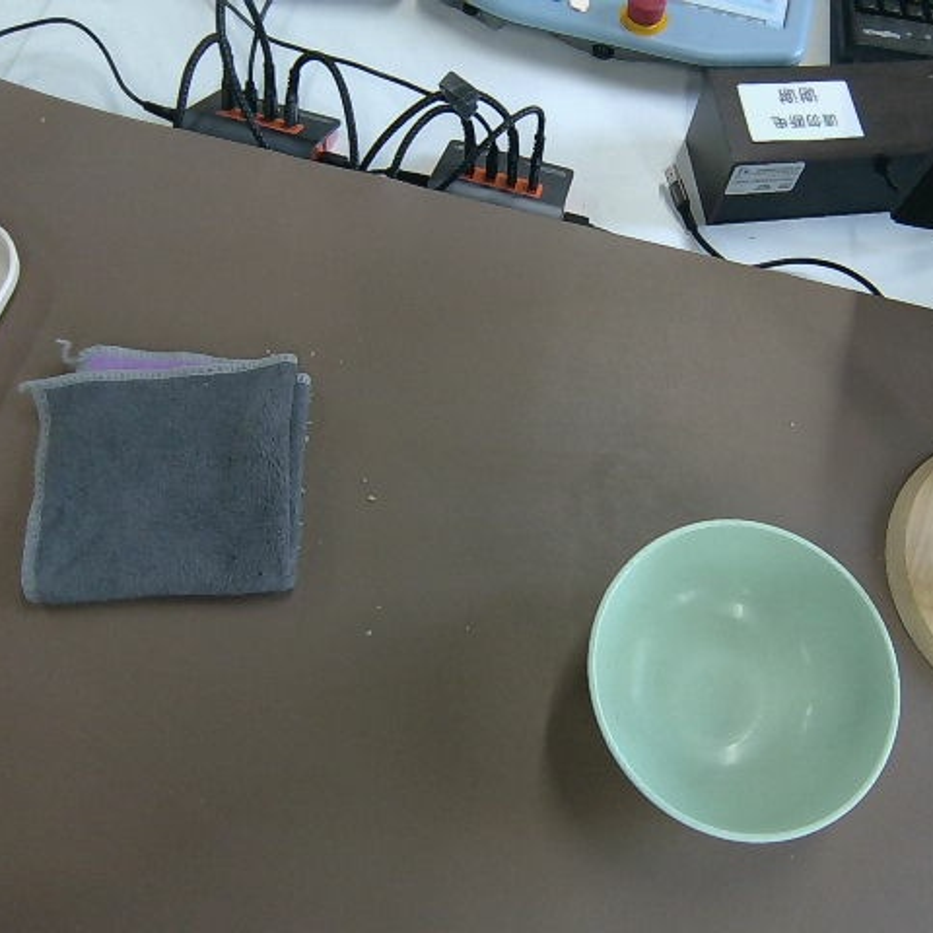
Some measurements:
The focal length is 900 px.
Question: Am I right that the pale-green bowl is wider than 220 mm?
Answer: no

